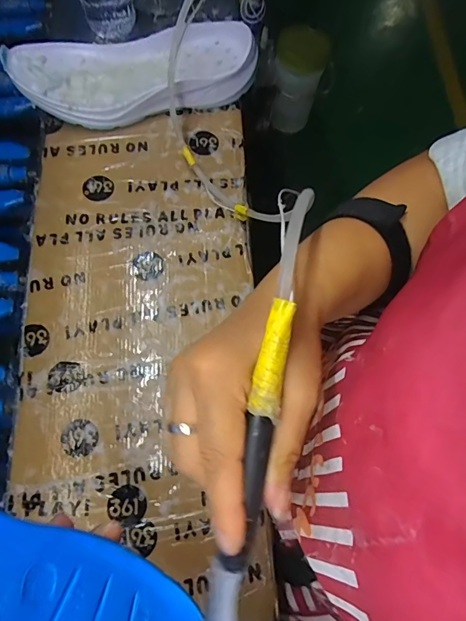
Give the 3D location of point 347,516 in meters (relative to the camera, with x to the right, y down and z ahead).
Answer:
(0.056, 0.100, 0.191)

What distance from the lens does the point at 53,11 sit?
585 mm

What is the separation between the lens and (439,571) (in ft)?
0.470

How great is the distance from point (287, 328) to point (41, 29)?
655mm

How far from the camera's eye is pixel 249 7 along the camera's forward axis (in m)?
0.508

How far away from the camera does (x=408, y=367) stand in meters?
0.175

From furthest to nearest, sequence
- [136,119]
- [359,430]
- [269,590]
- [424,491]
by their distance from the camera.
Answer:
1. [136,119]
2. [269,590]
3. [359,430]
4. [424,491]

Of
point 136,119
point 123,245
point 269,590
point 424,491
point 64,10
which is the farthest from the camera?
point 64,10

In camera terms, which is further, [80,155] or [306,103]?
[306,103]

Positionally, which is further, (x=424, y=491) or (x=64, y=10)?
(x=64, y=10)

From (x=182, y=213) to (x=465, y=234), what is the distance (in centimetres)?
30.9

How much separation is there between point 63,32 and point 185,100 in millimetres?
243

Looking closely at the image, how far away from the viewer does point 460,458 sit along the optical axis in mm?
149

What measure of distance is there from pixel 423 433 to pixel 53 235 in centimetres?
40.4

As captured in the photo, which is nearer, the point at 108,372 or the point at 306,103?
the point at 108,372

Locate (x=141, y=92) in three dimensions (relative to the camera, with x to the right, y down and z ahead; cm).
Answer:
(-10.3, -24.3, 45.7)

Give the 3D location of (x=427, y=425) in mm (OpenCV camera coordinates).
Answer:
(78, 47, 161)

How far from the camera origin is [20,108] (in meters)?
0.533

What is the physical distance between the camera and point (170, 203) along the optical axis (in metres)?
0.451

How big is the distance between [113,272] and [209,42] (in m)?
0.304

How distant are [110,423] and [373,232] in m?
0.282

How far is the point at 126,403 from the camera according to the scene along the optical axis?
378 mm

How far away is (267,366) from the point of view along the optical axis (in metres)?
0.167
